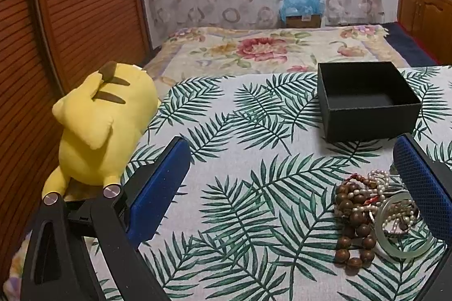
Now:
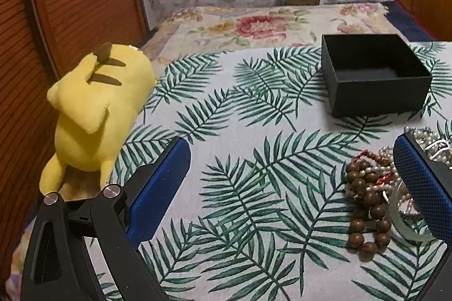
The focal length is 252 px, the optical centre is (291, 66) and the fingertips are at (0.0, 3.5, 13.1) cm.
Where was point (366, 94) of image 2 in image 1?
[357, 120]
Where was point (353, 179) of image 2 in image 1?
[341, 200]
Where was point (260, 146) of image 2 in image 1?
[257, 168]
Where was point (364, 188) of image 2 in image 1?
[351, 209]
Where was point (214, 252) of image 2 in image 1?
[212, 263]
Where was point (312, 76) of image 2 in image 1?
[308, 102]
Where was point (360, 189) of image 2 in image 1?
[348, 209]
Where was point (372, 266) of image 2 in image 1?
[357, 280]
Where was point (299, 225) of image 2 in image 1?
[290, 241]
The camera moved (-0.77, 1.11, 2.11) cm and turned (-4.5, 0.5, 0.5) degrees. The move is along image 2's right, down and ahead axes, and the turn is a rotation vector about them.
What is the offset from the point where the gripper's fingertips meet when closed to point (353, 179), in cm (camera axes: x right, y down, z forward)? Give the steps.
In image 1: (341, 200)
Lens distortion: too large to triangulate
Depth by eye ≈ 21.5 cm
Right of the camera ≈ 5.7 cm
Down from the camera ≈ 10.6 cm
From the fingertips = (right, down, depth) − fingertips = (5.7, 10.6, 21.5) − (0.0, 3.5, 13.1) = (5.7, 7.1, 8.4) cm
Between the fingers? no
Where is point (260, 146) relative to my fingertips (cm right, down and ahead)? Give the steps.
In image 1: (257, 168)
Lens distortion: small
With the camera's turn undone = (257, 168) rotated by (4.5, -0.5, -0.5) degrees = (257, 146)
Shift in x = 257 − 260 = -3 px, too small to triangulate
Depth by eye ≈ 27.2 cm
Right of the camera ≈ -3.6 cm
Down from the camera ≈ 8.9 cm
From the fingertips = (right, down, depth) − fingertips = (-3.6, 8.9, 27.2) − (0.0, 3.5, 13.1) = (-3.6, 5.4, 14.1) cm
Between the fingers? no
